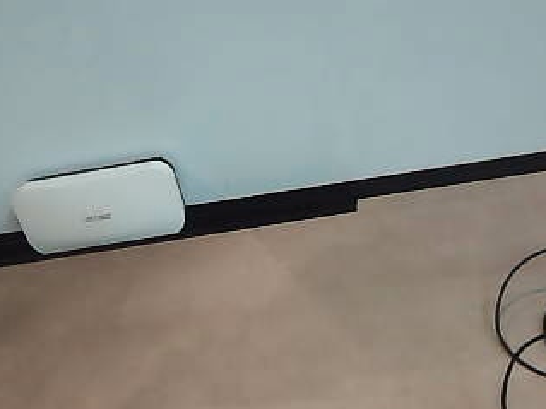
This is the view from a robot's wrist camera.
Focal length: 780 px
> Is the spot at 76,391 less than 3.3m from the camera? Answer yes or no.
yes
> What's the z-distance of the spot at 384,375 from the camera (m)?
1.40m or so.
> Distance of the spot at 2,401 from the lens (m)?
It's roughly 1.58m from the lens.
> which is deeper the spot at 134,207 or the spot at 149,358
It's the spot at 149,358.
